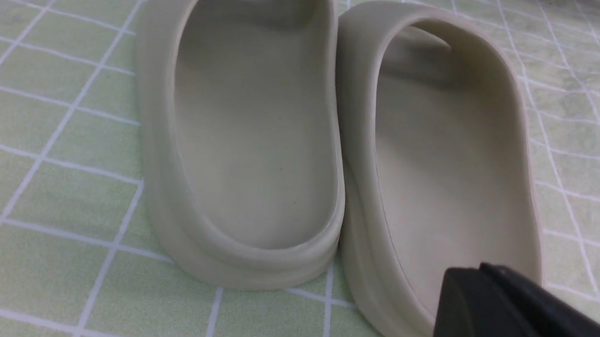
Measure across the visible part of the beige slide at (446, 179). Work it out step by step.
Actual span: about 9.3 cm
Endpoints: (345, 183), (529, 177)
Apparent span = sqrt((529 - 345)^2 + (183 - 177)^2) = 184 px
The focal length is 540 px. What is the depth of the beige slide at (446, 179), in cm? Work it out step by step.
Depth = focal length * actual span / apparent span = 540 * 9.3 / 184 = 27.3 cm
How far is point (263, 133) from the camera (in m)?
0.274
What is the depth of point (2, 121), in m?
0.264
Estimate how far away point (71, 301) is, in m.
0.210
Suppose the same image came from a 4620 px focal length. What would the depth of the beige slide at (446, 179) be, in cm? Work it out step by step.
Depth = focal length * actual span / apparent span = 4620 * 9.3 / 184 = 233.5 cm
